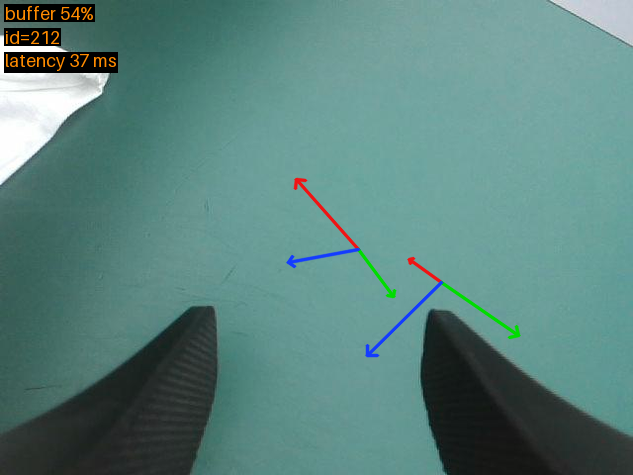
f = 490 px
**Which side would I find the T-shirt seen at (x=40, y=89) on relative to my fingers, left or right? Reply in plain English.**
My answer: left.

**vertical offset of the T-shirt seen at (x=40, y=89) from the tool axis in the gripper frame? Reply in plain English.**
Should be 3.1 centimetres up.

